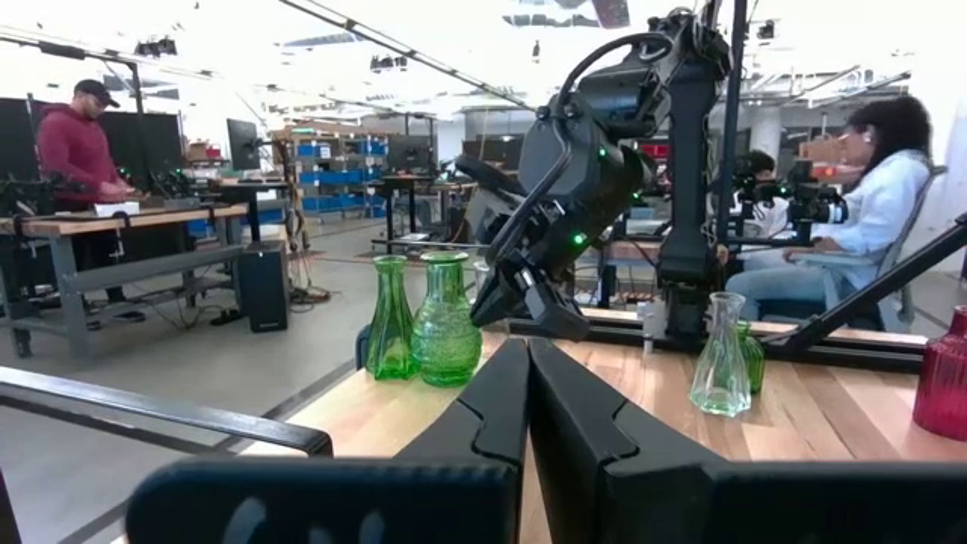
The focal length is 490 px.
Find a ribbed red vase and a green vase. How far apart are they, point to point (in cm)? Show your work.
Ribbed red vase: pixel (942, 390), depth ~ 49.6 cm
Green vase: pixel (447, 339), depth ~ 50.2 cm
Difference across the image ~ 50.8 cm
Depth difference = 50.2 - 49.6 = 0.6 cm
Total distance = sqrt(difference across the image**2 + depth difference**2) = sqrt(50.8**2 + 0.6**2) = 50.8 cm
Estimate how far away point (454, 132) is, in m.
5.256
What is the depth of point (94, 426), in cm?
220.4
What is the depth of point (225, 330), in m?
3.521
